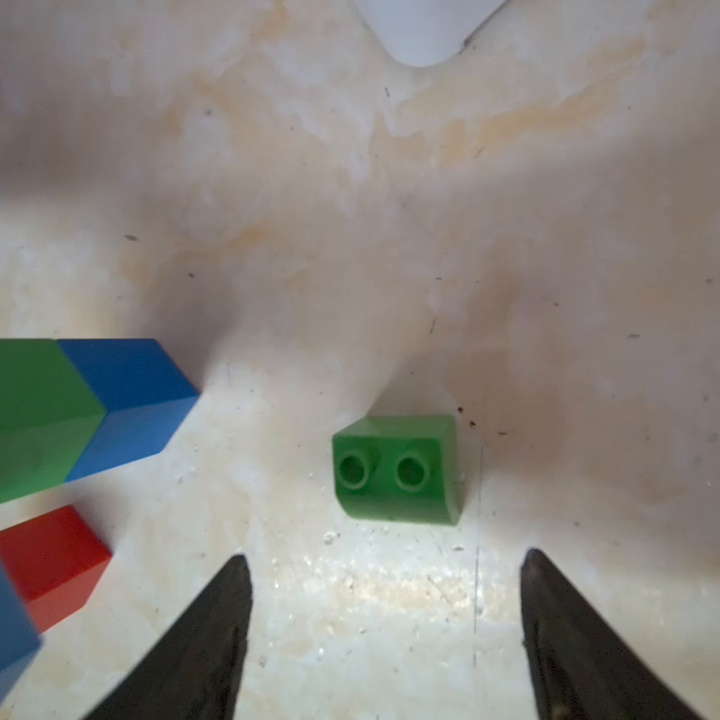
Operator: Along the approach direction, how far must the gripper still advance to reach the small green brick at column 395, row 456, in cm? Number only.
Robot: 2.1
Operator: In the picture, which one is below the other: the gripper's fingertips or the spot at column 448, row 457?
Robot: the gripper's fingertips
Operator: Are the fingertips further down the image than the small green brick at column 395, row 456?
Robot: yes
